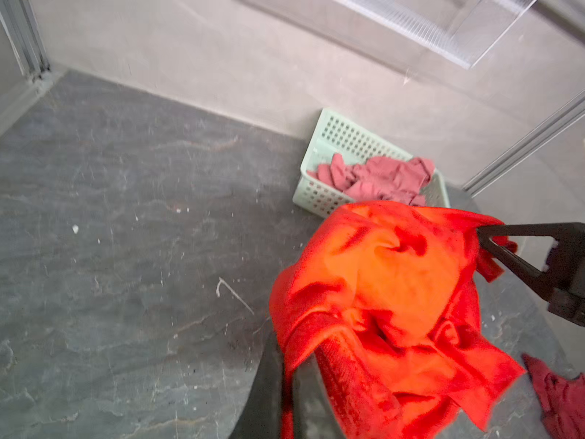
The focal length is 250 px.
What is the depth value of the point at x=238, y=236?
413 millimeters
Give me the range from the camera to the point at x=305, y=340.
78 millimeters
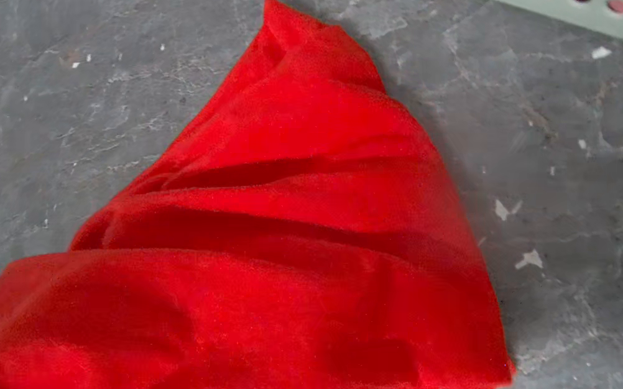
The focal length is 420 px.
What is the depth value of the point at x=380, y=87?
218 millimeters
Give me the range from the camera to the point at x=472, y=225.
187 millimeters
